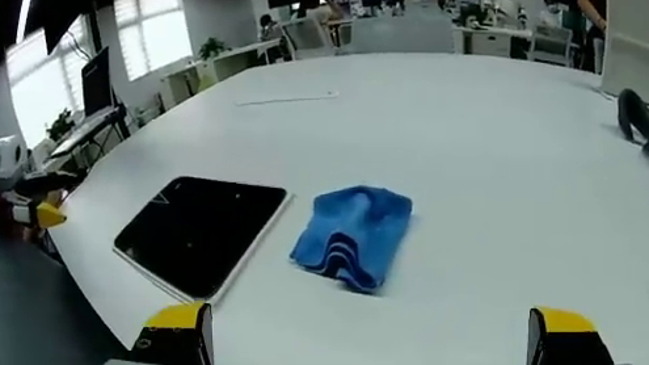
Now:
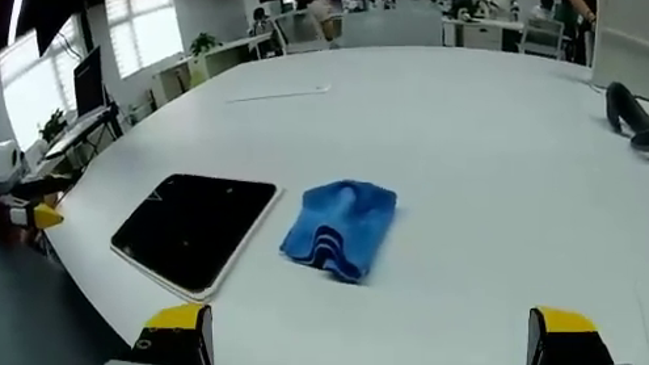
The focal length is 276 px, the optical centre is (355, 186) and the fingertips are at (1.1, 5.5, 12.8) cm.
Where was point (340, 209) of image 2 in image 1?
[355, 215]
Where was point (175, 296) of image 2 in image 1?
[178, 301]
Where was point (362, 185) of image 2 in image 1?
[376, 191]
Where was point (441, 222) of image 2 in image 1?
[456, 229]
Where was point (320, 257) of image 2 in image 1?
[333, 266]
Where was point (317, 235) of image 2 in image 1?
[330, 243]
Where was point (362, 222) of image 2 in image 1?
[377, 229]
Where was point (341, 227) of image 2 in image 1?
[356, 235]
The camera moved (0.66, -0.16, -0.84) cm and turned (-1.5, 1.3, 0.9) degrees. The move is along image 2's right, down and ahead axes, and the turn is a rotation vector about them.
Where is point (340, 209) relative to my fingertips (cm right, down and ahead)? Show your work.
Match in image 1: (355, 215)
Lens distortion: small
Without the rotation = (355, 215) rotated by (1.5, -1.3, -0.9) degrees = (349, 208)
Parallax in x = 349 - 340 = 9 px, too small to triangulate
Depth ≈ 23.4 cm
Right of the camera = (x - centre x) · depth / focal length = (340 - 355) · 23.4 / 276 = -1.3 cm
Down from the camera = (y - centre y) · depth / focal length = (209 - 186) · 23.4 / 276 = 1.9 cm
Offset = (right, down, depth) - fingertips = (-1.3, 1.9, 23.4) - (1.1, 5.5, 12.8) = (-2.4, -3.6, 10.6) cm
Between the fingers? no
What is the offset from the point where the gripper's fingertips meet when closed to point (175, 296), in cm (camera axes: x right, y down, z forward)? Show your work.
Match in image 1: (178, 301)
Lens distortion: too large to triangulate
Depth ≈ 20.5 cm
Right of the camera ≈ -17.1 cm
Down from the camera ≈ 10.3 cm
Offset = (right, down, depth) - fingertips = (-17.1, 10.3, 20.5) - (1.1, 5.5, 12.8) = (-18.2, 4.8, 7.7) cm
Between the fingers? no
